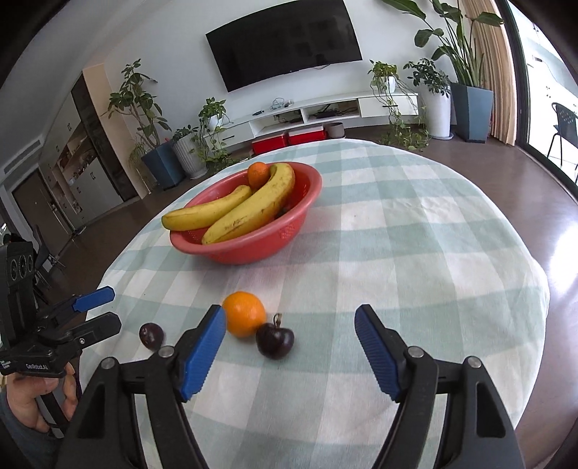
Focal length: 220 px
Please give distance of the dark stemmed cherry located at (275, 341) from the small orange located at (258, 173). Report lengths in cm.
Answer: 22.1
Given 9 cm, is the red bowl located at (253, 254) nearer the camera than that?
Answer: Nope.
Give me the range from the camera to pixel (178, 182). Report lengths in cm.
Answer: 233.5
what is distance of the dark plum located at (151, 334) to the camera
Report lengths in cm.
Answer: 18.5
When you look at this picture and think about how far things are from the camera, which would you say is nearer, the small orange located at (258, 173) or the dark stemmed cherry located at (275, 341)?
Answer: dark stemmed cherry
